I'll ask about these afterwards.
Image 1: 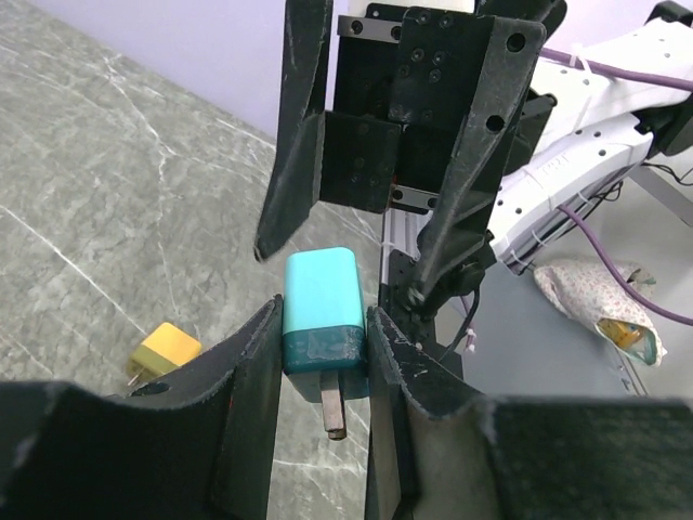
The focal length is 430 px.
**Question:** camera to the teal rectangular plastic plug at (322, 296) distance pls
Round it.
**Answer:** 5 inches

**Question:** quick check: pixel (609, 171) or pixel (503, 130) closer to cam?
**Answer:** Pixel (503, 130)

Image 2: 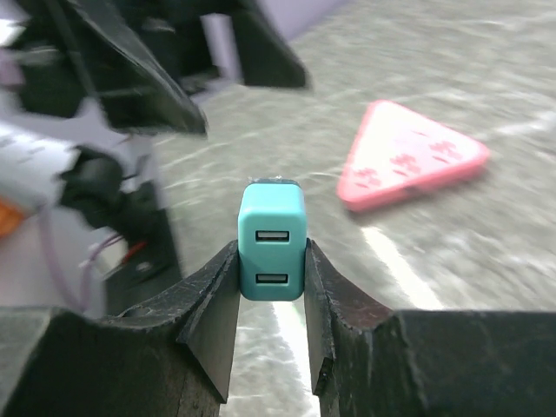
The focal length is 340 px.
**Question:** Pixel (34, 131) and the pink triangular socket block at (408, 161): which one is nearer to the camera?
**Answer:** The pink triangular socket block at (408, 161)

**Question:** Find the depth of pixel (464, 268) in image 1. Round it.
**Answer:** 19 inches

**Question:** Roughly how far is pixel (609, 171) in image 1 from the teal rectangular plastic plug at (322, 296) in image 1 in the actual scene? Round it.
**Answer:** 17 inches

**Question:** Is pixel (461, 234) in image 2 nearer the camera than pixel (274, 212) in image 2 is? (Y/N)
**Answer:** N

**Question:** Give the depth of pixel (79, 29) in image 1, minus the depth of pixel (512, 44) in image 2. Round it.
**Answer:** 8 inches

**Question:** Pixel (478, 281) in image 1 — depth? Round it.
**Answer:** 19 inches

